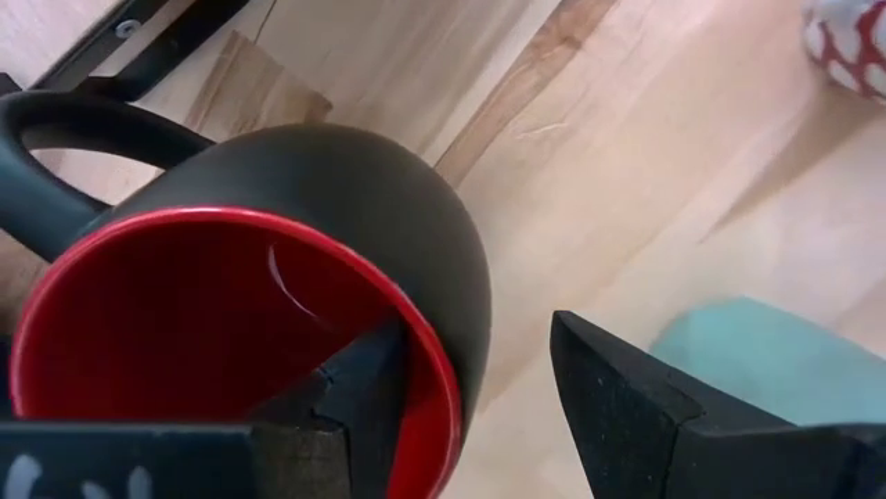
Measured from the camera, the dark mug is 0.072 metres away.
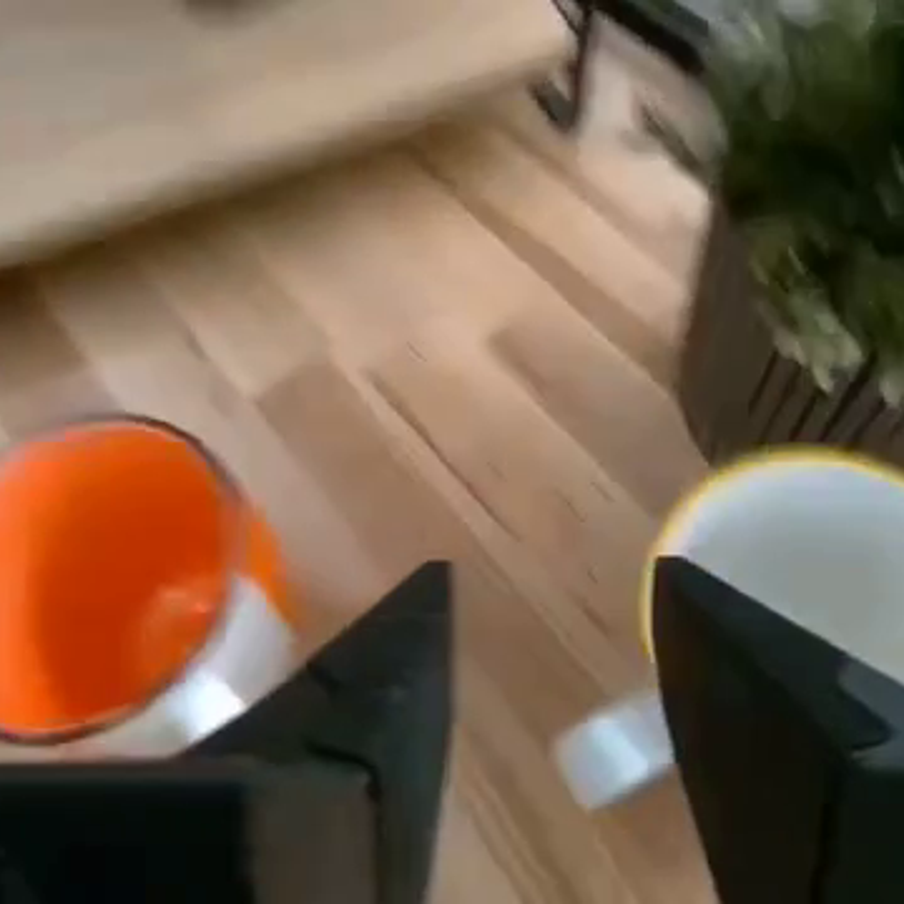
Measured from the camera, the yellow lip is 0.208 metres away.
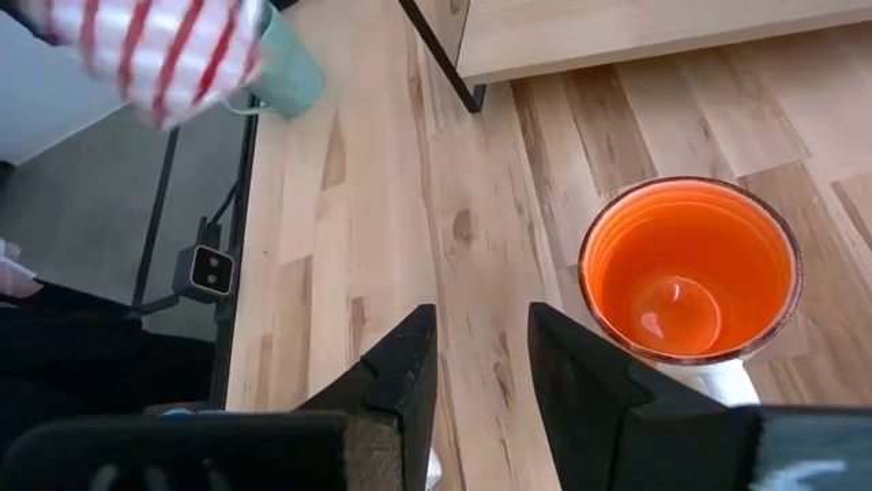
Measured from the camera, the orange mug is 0.251 metres away.
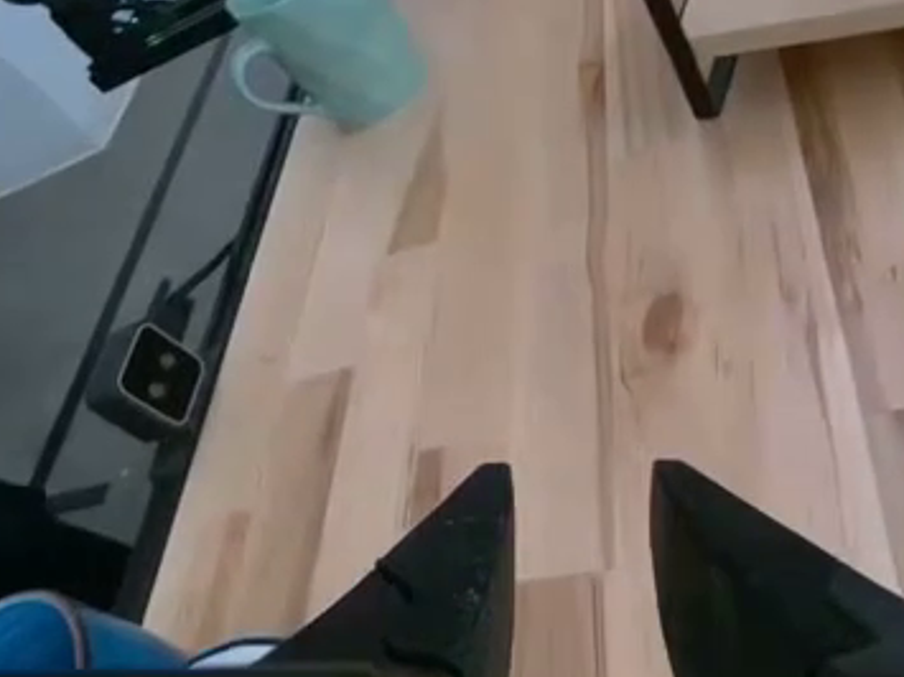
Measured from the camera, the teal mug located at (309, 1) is 0.454 metres away.
